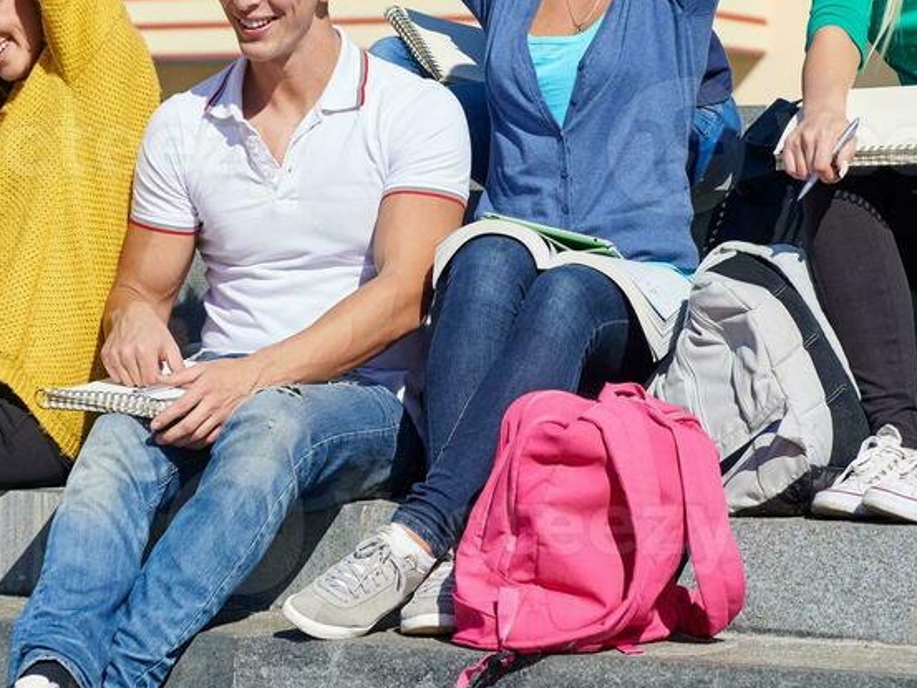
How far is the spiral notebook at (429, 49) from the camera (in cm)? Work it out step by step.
Endpoints: (386, 20), (483, 47)
Real size ≈ 21.0 cm
Apparent size = √((483 - 386)² + (47 - 20)²) = 101 px
Focal length ≈ 2550 px
Depth = focal length · real size / apparent size = 2550 · 21.0 / 101 = 530.2 cm
